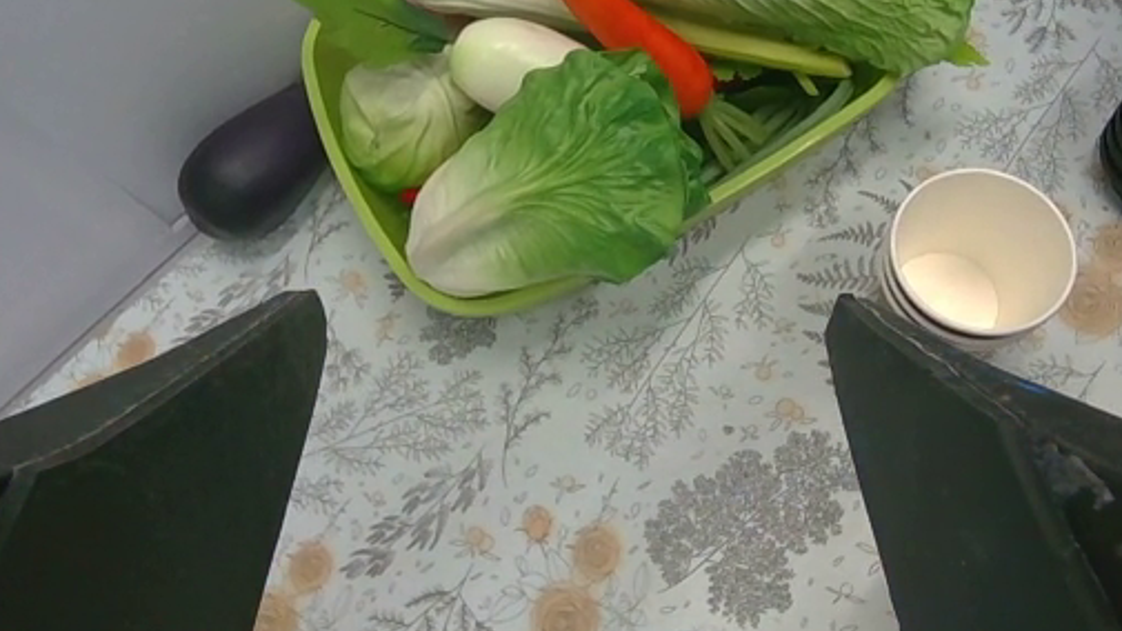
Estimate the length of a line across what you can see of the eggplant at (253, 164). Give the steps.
Physical span ≈ 7.8 cm
Edges: (227, 120), (285, 219)
Span in pixels = sqrt((285 - 227)^2 + (219 - 120)^2) = 115 px
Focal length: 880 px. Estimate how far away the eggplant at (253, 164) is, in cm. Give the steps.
Distance = focal length * physical span / span in pixels = 880 * 7.8 / 115 = 59.7 cm
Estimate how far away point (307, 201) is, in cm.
63.5
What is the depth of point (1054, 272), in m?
0.43
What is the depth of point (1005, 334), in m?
0.41
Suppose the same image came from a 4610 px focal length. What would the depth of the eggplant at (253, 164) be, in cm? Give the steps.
Distance = focal length * physical span / span in pixels = 4610 * 7.8 / 115 = 312.7 cm
